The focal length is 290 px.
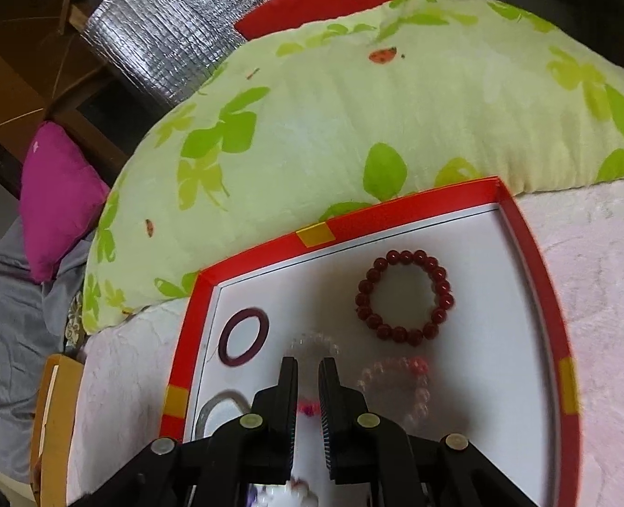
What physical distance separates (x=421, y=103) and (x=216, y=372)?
247mm

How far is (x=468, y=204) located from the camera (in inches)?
6.70

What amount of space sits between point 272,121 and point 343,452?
7.97 inches

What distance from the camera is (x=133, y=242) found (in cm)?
27.8

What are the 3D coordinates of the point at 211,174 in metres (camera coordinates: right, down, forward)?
(-0.081, -0.066, 0.220)

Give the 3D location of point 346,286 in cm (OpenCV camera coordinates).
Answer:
(2.3, 2.3, 19.5)

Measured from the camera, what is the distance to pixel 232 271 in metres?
0.256

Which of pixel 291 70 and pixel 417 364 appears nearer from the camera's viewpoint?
pixel 417 364

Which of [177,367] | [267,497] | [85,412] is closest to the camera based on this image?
[267,497]

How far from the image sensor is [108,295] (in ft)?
1.077

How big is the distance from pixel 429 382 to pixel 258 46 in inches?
17.46

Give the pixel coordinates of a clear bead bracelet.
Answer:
[314, 348]

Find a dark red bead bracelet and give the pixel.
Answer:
[405,297]

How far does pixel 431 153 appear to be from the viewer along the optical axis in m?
0.158

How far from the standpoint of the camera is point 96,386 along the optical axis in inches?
13.14

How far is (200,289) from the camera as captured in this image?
10.21 inches

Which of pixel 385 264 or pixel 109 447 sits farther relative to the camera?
pixel 109 447

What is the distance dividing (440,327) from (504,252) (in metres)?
0.063

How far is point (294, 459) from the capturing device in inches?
5.56
